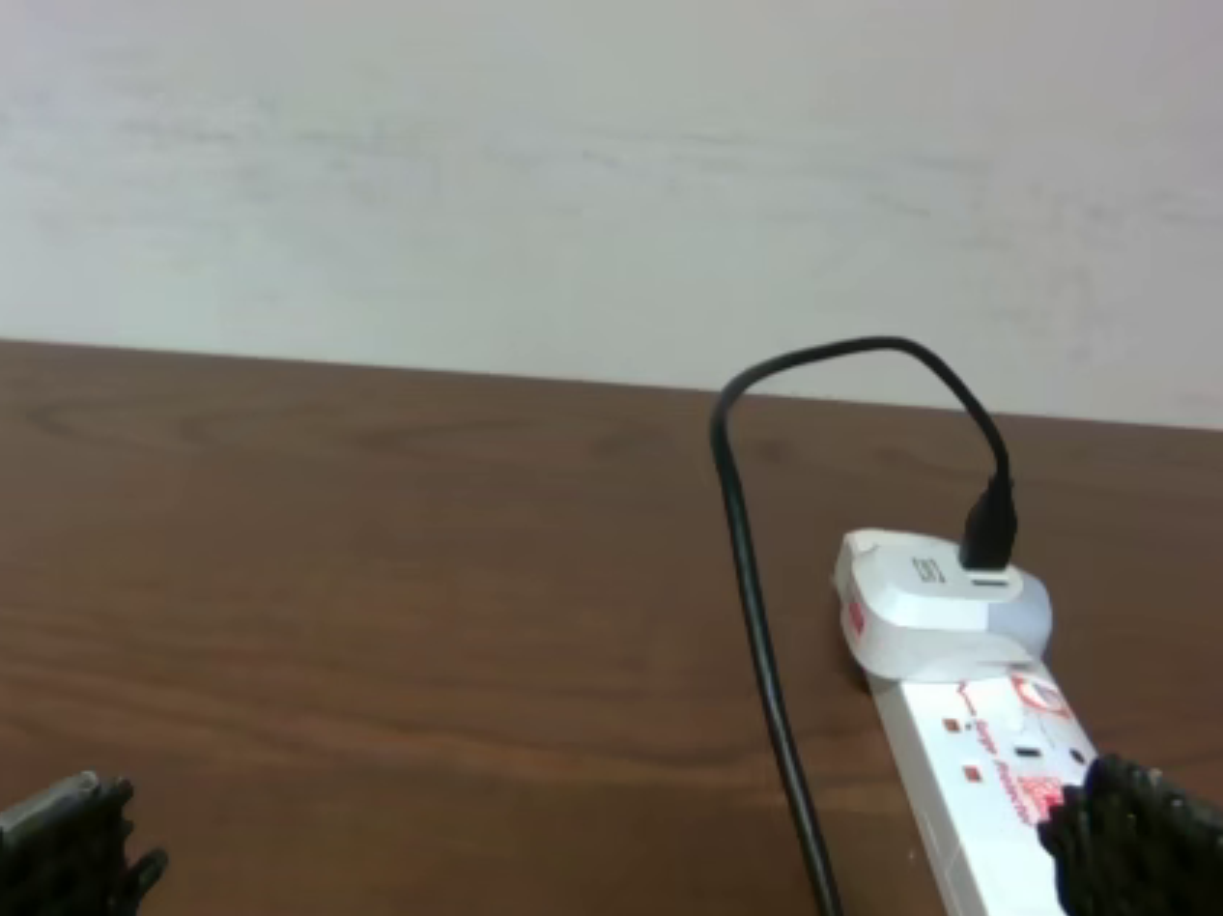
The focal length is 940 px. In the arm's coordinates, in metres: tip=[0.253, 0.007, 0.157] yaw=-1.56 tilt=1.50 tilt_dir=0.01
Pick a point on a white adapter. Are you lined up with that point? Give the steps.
White adapter: at (946, 624)
Spot straight below the gripper: below the picture
Error right in the picture ≈ 0.133 m
Error up in the picture ≈ 0.205 m
Picture right, in the arm's axes = (cos(yaw), sin(yaw)) = (cos(-1.56), sin(-1.56)) = (0.011, -1.000)
Picture up, in the arm's axes = (-sin(yaw), cos(yaw)) = (1.000, 0.011)
Move = error right × picture right + error up × picture up = 0.133 × (0.011, -1.000) + 0.205 × (1.000, 0.011) = (0.206, -0.131) m
New position = tip + move = (0.253, 0.007) + (0.206, -0.131) = (0.459, -0.124) m
Length of the move = √(0.206² + (-0.131)²) = 0.244 m
Lined up (within 0.02 m)? 0.244 ≥ 0.02, so no
